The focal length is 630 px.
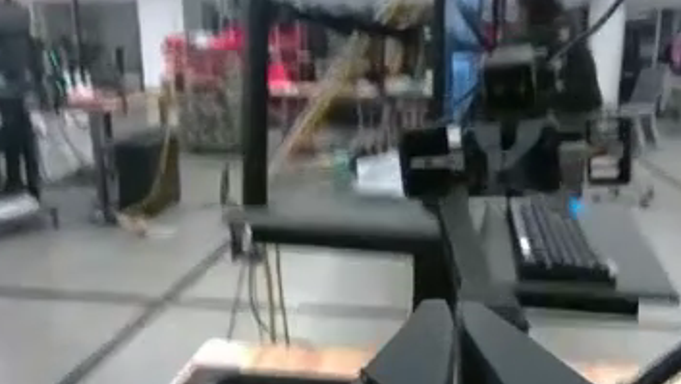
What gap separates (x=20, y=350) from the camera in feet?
8.98

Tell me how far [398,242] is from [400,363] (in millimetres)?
978

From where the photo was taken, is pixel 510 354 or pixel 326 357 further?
pixel 326 357

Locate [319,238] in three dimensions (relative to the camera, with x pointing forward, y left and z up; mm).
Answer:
(1081, 33, -80)

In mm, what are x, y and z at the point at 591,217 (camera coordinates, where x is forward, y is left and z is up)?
(1264, -527, -52)

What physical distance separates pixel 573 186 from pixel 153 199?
4.37 metres

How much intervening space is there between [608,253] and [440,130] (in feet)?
2.27

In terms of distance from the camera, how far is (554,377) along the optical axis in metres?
0.07

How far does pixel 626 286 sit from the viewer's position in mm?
929

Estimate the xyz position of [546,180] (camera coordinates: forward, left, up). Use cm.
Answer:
(48.2, -16.4, 0.9)

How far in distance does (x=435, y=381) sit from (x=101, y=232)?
14.710 feet

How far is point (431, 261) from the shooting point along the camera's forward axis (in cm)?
104.6

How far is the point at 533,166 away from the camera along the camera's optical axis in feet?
1.57

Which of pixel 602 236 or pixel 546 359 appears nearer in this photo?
pixel 546 359

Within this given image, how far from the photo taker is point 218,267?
360.1cm

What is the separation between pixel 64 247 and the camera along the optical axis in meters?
3.98

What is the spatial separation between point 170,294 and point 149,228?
1.19 m

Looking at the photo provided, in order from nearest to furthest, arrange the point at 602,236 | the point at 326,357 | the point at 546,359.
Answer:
the point at 546,359 → the point at 326,357 → the point at 602,236

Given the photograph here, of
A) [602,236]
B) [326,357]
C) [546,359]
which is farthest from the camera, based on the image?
[602,236]

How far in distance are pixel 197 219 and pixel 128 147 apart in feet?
2.23

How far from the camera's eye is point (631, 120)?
485 mm

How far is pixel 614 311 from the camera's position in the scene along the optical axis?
3.023ft
